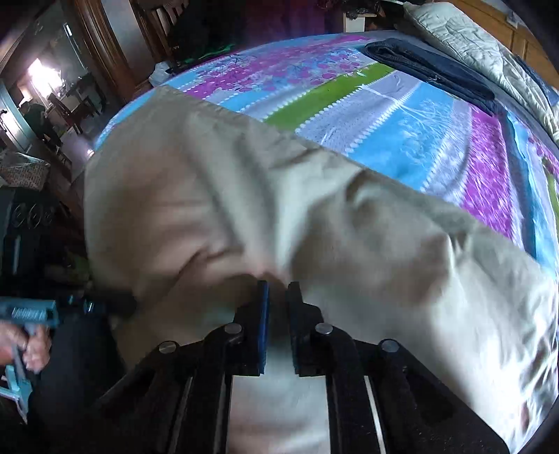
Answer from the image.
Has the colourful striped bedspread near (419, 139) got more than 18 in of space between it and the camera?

no

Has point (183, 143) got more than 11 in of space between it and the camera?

no

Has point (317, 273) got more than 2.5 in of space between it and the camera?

yes

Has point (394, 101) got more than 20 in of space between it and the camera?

no

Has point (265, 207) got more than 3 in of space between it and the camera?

yes

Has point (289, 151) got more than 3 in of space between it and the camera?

yes

